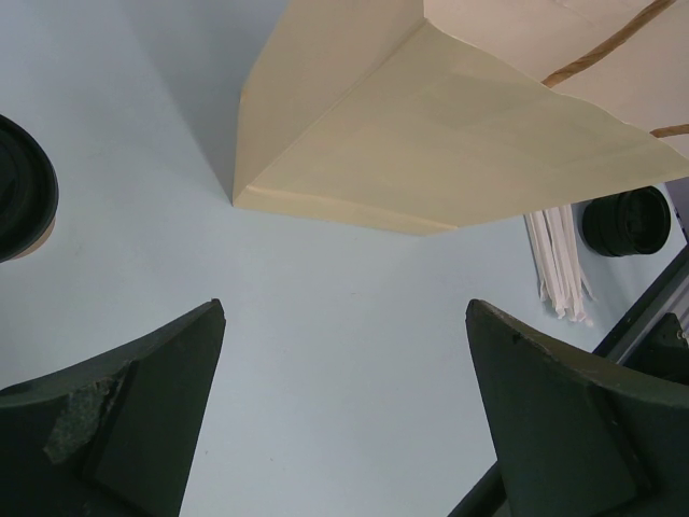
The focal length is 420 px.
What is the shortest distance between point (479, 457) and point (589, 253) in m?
0.320

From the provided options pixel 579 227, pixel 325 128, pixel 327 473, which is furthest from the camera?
pixel 579 227

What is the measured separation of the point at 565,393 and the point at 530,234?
0.491 meters

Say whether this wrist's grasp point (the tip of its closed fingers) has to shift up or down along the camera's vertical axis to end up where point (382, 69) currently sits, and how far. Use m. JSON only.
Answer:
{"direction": "up", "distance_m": 0.089}

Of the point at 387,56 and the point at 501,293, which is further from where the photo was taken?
the point at 501,293

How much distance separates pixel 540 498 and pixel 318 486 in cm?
32.6

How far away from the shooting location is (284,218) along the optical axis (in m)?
0.385

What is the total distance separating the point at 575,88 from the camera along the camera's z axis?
0.314 meters

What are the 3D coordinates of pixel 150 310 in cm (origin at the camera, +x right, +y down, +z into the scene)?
(-15.5, 4.4, 32.6)

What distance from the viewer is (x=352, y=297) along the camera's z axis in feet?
1.340

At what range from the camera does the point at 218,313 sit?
0.486 feet

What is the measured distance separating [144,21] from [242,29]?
8.3 centimetres

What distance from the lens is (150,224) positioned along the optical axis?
0.333 meters

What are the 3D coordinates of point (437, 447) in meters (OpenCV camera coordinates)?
(0.094, 0.202, 0.436)

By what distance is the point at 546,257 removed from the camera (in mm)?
527

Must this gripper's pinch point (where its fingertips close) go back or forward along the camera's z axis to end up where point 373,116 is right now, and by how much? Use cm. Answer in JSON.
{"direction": "forward", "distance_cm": 4.8}

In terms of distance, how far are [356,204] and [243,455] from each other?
228 mm

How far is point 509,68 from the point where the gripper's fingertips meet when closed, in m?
0.105

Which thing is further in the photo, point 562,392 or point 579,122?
point 579,122

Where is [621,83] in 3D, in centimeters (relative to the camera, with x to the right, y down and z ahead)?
(18.6, -11.6, 28.3)

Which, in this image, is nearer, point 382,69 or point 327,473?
point 382,69

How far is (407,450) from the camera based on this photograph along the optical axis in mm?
419

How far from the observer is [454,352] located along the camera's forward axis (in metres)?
0.459

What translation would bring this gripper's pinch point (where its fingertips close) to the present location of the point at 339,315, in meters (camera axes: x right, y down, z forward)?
(-0.007, 0.039, 0.250)

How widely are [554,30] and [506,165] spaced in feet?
0.396

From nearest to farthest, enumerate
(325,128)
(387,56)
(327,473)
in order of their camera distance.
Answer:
1. (387,56)
2. (325,128)
3. (327,473)

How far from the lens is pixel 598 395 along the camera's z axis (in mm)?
72
